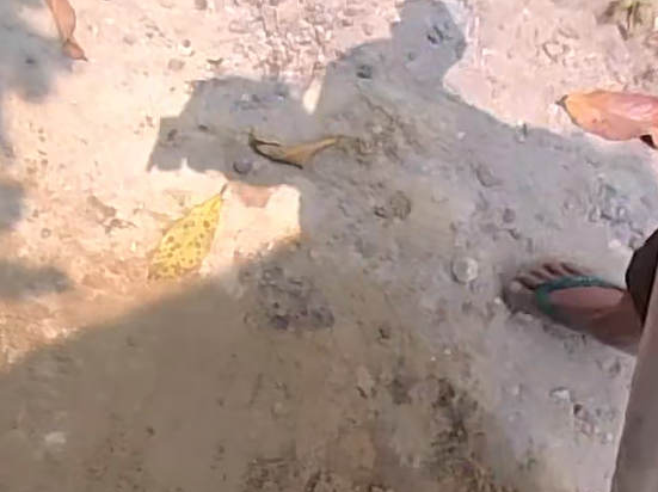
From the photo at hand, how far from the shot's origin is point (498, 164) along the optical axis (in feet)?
4.38

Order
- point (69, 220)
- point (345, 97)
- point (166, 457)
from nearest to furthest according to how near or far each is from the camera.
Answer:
point (166, 457) → point (69, 220) → point (345, 97)

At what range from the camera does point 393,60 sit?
1.35m

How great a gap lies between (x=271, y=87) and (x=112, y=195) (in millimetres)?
353

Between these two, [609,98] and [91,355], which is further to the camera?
[609,98]

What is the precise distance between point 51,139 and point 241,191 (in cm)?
34.4

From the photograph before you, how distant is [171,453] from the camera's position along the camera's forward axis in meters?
1.04

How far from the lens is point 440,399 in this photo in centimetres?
117.6

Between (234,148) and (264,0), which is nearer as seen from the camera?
(234,148)

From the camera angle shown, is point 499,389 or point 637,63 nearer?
point 499,389

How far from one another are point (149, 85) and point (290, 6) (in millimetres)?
313

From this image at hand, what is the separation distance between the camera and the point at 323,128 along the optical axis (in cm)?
129.5

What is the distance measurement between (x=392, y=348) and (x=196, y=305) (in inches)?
12.50

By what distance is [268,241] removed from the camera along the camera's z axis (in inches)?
47.80

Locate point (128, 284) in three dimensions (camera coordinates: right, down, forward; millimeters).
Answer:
(-322, 63, 1126)

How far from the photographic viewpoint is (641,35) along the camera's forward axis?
1.45 metres

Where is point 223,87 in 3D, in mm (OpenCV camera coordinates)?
(-194, -286, 1307)

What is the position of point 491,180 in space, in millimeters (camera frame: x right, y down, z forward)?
(269, -111, 1319)

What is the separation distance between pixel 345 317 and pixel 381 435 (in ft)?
0.62

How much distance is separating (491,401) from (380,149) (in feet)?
1.49

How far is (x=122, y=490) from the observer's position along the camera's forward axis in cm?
99.5

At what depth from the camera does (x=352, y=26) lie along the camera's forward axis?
1.37 meters

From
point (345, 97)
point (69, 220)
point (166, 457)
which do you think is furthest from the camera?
point (345, 97)
